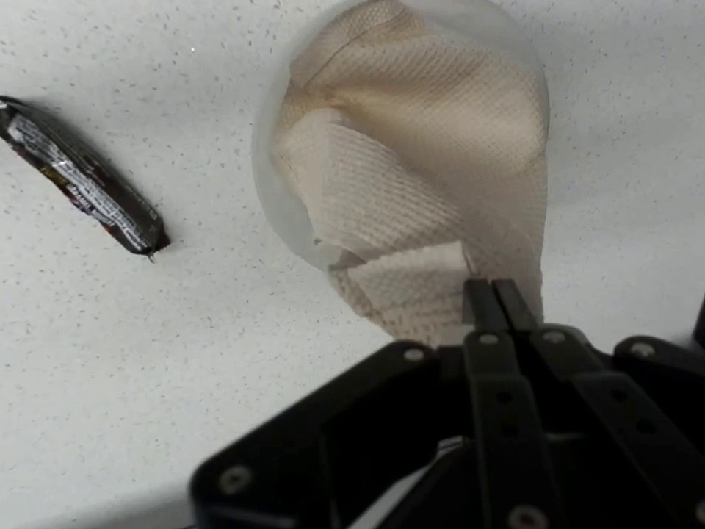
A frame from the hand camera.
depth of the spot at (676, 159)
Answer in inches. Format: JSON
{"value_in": 19.8}
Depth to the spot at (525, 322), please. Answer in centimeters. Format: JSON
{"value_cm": 13.5}
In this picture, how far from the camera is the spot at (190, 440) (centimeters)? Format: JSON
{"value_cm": 55.6}
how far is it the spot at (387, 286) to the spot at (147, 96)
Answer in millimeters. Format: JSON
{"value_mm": 274}
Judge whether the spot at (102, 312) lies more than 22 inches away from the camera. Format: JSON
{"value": false}
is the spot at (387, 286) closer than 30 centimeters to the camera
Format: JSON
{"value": true}
